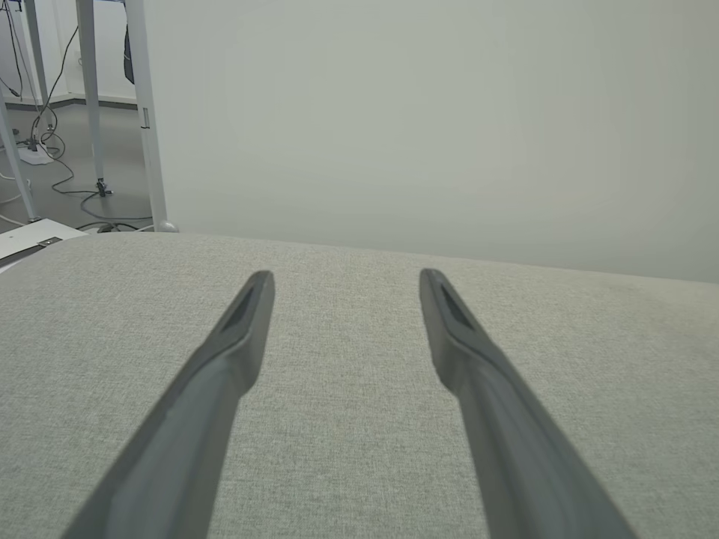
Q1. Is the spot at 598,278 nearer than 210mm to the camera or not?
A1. No.

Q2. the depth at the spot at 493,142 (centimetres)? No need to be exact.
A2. 58

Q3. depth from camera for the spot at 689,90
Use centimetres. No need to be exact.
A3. 55

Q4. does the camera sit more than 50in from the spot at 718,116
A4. No.

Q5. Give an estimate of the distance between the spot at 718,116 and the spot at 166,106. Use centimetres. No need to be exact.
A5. 86

